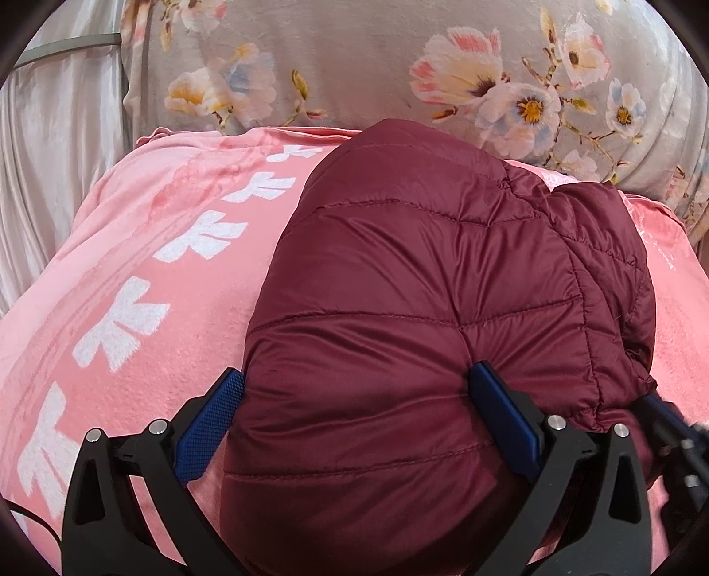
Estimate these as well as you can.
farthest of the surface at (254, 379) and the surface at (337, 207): The surface at (337, 207)
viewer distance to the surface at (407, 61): 36 cm
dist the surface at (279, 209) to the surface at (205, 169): 20 cm
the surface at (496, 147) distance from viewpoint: 49 cm
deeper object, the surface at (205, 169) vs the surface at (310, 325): The surface at (205, 169)
